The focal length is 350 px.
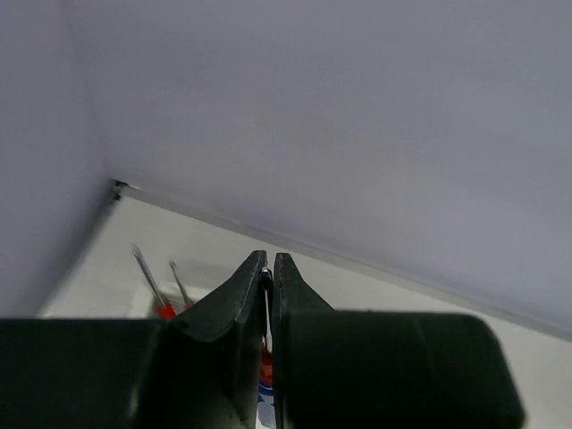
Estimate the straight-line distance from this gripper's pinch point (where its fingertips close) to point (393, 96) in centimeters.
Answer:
23.6

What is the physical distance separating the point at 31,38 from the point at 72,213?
0.22 m

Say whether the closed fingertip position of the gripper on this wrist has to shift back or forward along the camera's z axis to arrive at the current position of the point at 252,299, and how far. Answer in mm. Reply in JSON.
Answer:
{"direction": "back", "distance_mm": 52}

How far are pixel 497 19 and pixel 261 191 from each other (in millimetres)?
306

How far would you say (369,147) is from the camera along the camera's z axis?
36.8 centimetres

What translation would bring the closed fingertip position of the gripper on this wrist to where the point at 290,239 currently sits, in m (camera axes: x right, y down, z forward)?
(0.019, 0.014, 0.394)

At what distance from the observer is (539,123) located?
0.30 metres

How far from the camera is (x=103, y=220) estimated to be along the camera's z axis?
0.49 metres

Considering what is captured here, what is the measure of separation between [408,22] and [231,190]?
0.971 feet

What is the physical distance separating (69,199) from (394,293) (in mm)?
473

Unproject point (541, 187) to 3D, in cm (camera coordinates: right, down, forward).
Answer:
(26.9, -3.4, 35.9)

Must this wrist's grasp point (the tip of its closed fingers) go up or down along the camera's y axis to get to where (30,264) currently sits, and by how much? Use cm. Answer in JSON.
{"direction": "down", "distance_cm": 3.5}

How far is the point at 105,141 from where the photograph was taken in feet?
1.51

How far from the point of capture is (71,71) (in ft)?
1.21

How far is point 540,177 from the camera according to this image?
35.0 cm

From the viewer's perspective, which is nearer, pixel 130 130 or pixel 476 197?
pixel 476 197

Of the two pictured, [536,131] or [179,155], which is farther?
[179,155]

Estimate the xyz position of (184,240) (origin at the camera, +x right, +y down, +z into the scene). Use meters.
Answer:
(-0.140, 0.030, 0.499)

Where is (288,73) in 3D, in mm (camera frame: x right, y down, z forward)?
(5, -135, 321)

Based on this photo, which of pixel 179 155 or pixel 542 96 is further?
pixel 179 155

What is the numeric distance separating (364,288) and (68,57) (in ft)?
1.54

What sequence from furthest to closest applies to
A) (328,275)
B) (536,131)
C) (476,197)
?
1. (328,275)
2. (476,197)
3. (536,131)

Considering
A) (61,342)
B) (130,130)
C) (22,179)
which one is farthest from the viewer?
(130,130)

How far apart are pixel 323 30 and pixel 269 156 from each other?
0.530ft

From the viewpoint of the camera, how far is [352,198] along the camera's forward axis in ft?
1.44

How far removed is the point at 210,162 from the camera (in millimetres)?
446

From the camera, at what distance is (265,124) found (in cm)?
37.6
